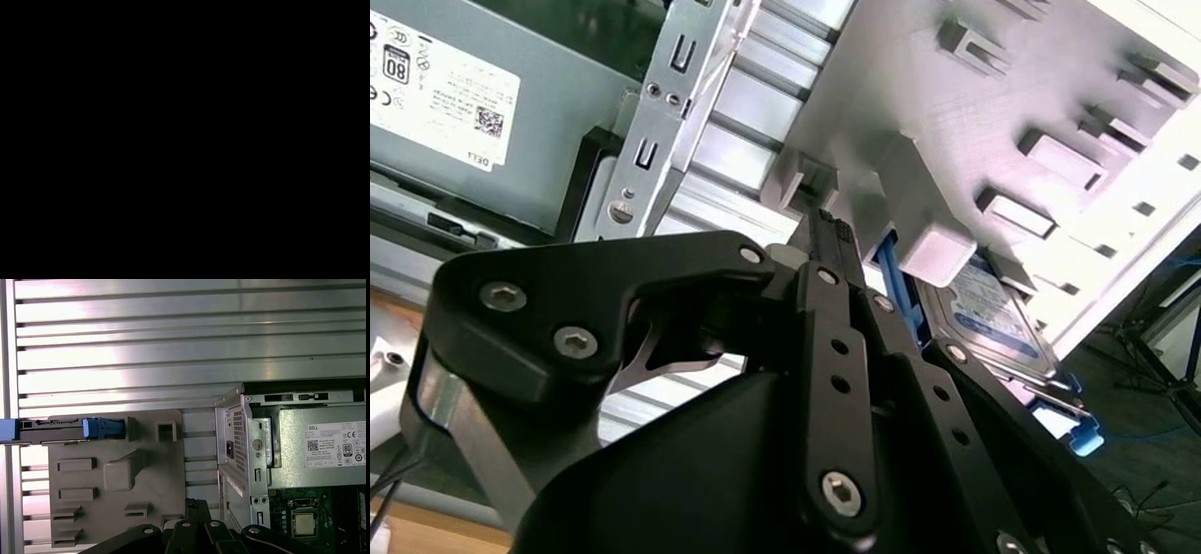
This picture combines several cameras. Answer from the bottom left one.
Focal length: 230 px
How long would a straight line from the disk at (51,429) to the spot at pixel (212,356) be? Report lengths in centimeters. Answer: 26.6 centimeters
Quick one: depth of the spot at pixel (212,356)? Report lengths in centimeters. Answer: 37.8 centimeters
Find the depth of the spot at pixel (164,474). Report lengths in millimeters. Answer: 364 millimeters
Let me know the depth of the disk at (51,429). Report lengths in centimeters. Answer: 21.6 centimeters
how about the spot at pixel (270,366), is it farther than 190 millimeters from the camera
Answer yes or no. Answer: yes
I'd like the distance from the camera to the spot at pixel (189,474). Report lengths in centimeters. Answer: 37.0 centimeters
